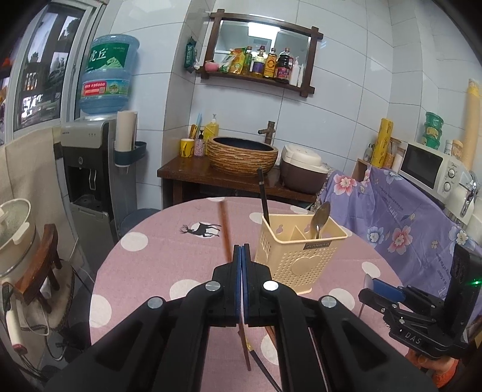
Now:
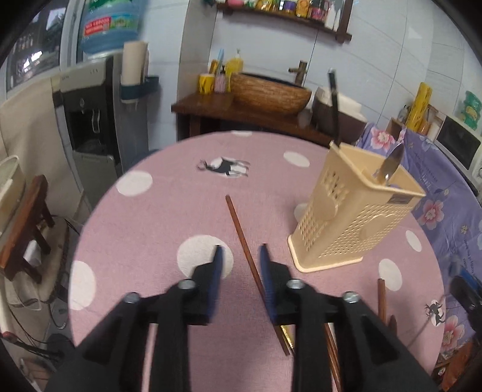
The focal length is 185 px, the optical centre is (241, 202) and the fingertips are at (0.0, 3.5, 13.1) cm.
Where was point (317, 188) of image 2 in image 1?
[258, 244]
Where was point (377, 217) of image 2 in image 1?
[301, 259]
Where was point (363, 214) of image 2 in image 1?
[285, 259]
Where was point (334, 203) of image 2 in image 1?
[266, 254]
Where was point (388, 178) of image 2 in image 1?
[319, 229]
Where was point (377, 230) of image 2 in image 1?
[310, 267]
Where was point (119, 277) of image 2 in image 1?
[129, 306]
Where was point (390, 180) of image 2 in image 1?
[322, 230]
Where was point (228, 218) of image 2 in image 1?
[204, 268]
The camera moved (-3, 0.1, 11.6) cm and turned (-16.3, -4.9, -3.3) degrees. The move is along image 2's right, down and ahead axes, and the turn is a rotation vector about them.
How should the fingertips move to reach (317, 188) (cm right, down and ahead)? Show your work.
Same point in image 1: (258, 244)
Lens distortion: too large to triangulate
Estimated depth ≈ 19.2 cm
Right of the camera ≈ 8.3 cm
Down from the camera ≈ -1.6 cm
From the fingertips = (right, down, depth) - fingertips = (8.3, -1.6, 19.2) - (0.0, 3.5, 13.1) = (8.3, -5.1, 6.1) cm
Between the fingers? no
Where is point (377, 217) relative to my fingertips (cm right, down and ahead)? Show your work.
Same point in image 1: (301, 259)
Lens distortion: too large to triangulate
Estimated depth ≈ 15.3 cm
Right of the camera ≈ 14.1 cm
Down from the camera ≈ 1.6 cm
From the fingertips = (right, down, depth) - fingertips = (14.1, 1.6, 15.3) - (0.0, 3.5, 13.1) = (14.1, -1.9, 2.2) cm
Between the fingers? no
